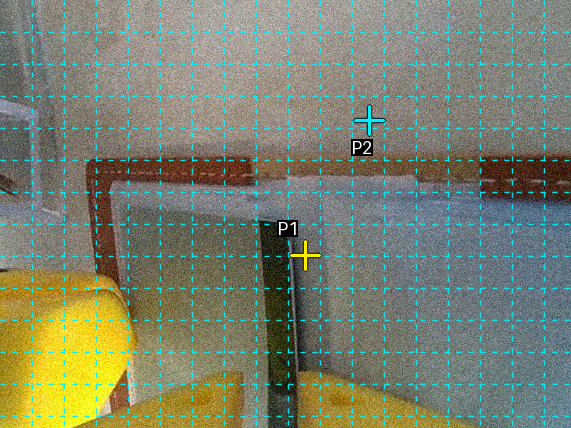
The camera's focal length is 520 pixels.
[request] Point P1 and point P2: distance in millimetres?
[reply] Point P2 lies at a distance from point P1 of about 25mm.
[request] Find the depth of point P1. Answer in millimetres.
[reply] Judging by eye, point P1 is 91mm from the camera.
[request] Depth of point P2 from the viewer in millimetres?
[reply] The camera's distance to point P2 comes out to 83mm.
